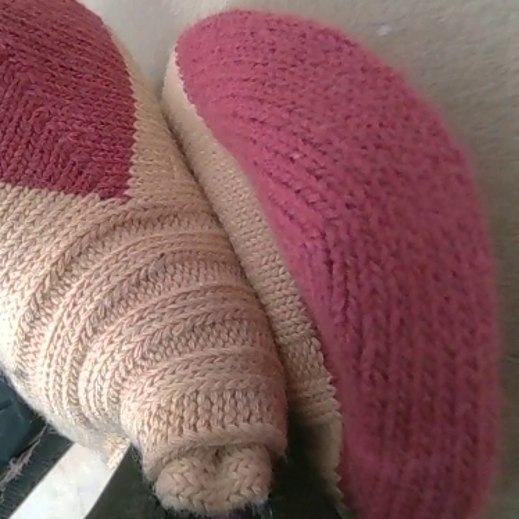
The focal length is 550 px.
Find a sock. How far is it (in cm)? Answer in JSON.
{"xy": [336, 178], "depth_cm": 6.4}
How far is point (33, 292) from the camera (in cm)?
7.5
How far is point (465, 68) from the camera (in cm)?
6.1
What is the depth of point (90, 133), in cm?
7.9
